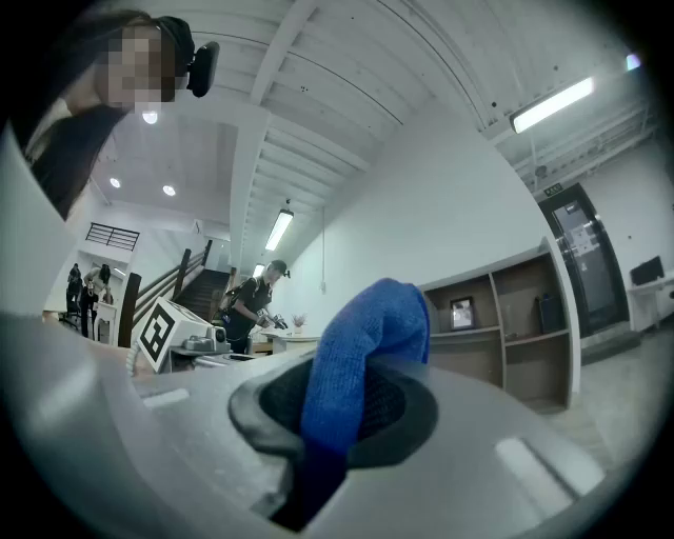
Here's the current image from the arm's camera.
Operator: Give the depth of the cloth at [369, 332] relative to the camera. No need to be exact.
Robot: 8 cm.
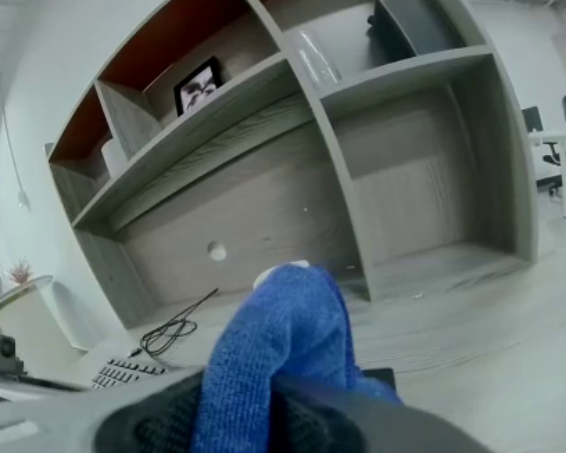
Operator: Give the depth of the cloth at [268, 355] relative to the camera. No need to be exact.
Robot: 7 cm.
